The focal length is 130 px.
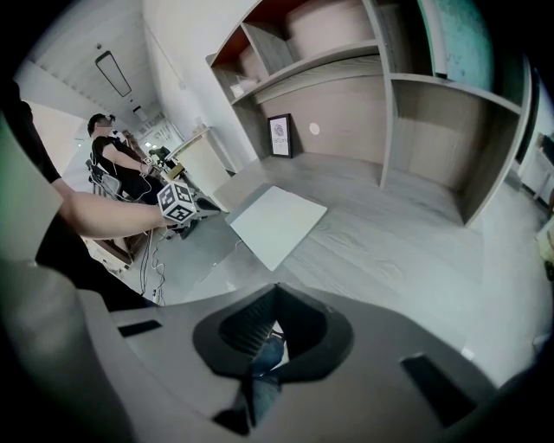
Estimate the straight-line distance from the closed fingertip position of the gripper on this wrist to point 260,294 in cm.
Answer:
2.2

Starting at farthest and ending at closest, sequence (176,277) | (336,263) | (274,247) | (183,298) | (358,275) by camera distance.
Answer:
(176,277) > (183,298) > (274,247) > (336,263) > (358,275)

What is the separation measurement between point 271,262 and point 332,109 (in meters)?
0.52

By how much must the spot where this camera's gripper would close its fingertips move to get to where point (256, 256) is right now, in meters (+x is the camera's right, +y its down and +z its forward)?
(-0.045, 0.038, 0.210)

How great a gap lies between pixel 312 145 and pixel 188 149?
0.91 metres

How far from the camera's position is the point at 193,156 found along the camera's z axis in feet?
2.85

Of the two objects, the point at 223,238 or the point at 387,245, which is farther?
the point at 223,238

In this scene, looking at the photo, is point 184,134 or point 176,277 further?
point 184,134

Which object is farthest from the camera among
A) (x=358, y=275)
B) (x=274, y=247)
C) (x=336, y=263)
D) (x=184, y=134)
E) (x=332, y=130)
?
(x=184, y=134)

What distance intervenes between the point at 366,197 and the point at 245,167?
658mm

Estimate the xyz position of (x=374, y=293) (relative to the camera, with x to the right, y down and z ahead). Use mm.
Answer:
(170, 130, 180)

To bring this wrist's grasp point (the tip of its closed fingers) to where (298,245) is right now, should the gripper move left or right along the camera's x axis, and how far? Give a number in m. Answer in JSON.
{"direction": "right", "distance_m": 0.056}

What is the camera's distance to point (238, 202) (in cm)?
52.2

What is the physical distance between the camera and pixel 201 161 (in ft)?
3.03

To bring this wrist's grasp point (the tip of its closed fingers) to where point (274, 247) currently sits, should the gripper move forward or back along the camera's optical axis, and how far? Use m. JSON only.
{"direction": "forward", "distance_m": 0.205}

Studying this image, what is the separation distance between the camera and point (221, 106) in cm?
75.3

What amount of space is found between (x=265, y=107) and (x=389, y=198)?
2.151ft

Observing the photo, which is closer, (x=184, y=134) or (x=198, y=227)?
(x=198, y=227)

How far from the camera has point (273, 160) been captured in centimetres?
65.4

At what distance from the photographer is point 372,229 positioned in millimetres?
251

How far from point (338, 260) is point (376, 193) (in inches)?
8.64

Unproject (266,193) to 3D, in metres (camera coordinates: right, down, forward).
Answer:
(-0.041, -0.098, 0.476)

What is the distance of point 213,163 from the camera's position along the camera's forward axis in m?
1.01

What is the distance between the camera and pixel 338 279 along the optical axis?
0.22m

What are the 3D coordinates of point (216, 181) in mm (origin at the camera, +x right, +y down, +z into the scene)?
(-542, -347, 1085)

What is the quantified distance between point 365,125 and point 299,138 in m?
0.31

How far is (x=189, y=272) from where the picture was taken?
998 mm
